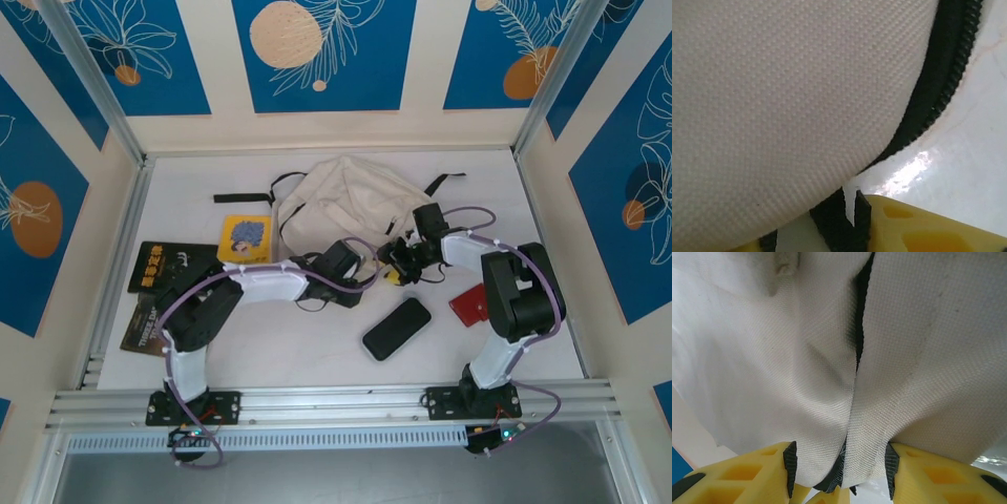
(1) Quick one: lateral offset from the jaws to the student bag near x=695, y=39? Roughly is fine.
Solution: 2 centimeters to the left
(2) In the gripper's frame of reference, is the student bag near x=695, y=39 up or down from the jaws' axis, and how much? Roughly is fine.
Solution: 5 centimeters up
